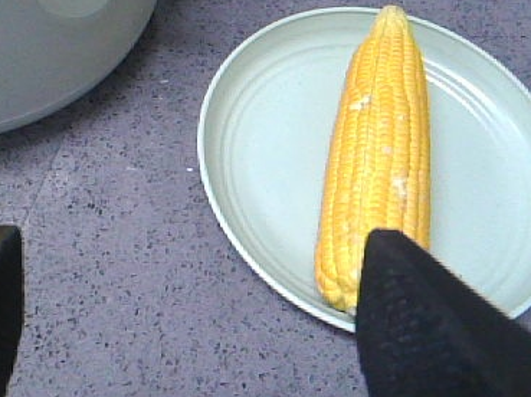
Someone directly behind the camera, looking where it looks, wants to face the corn. Should they turn right or left?
[a] left
[b] right
Answer:
b
If this photo were flipped left-to-right, on which side would the corn appear, left or right?
[a] left
[b] right
Answer:
a
